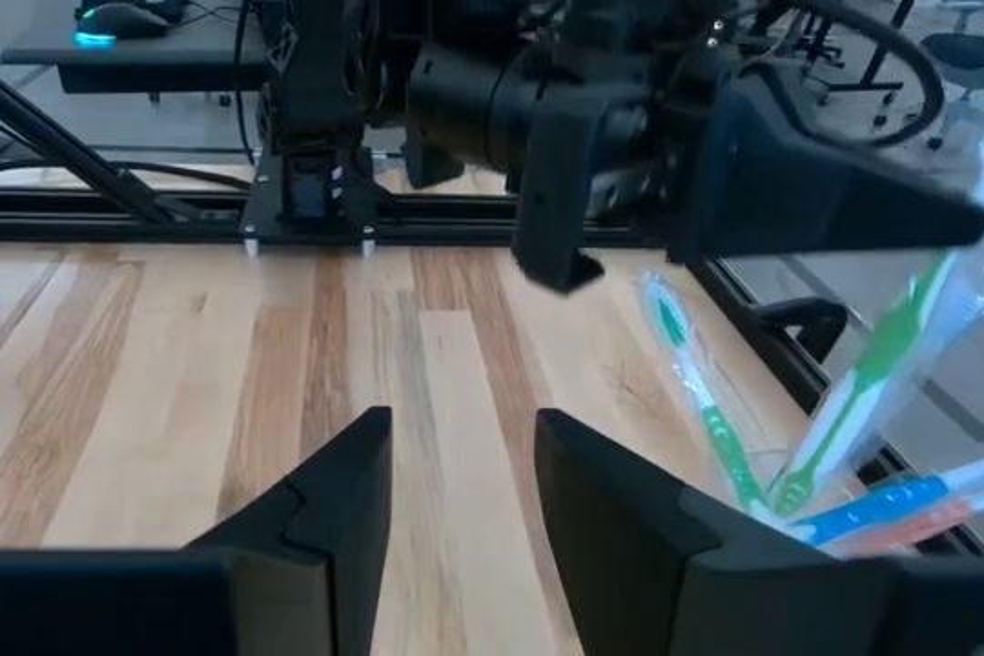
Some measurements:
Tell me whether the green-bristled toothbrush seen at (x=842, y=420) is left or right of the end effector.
right
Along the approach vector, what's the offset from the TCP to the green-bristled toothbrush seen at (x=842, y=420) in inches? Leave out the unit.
3.6
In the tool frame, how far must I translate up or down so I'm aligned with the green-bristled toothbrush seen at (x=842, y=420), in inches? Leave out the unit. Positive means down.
2.0
